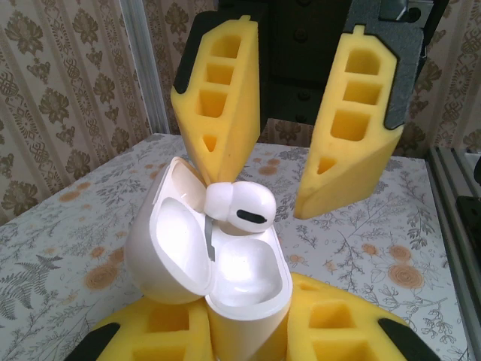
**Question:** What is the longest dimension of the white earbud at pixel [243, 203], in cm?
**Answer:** 2.1cm

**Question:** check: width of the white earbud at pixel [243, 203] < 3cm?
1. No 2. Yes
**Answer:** 2

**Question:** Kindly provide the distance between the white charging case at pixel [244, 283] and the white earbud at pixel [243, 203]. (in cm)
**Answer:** 2.3cm

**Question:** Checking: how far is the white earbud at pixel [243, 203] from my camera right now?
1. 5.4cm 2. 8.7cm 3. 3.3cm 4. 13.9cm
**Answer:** 2

